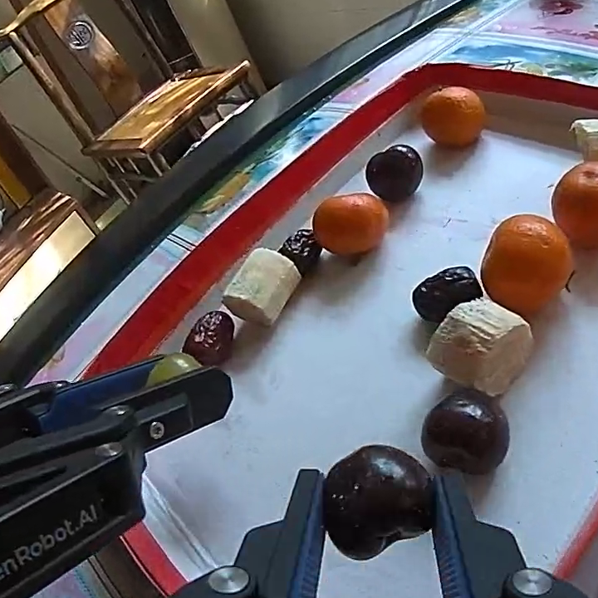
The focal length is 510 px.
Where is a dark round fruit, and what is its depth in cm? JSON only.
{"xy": [377, 491], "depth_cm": 10.8}
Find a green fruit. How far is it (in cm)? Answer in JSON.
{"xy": [183, 363], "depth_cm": 16.7}
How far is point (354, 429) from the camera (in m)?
0.18
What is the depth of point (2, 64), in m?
1.20
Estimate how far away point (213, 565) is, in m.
0.17
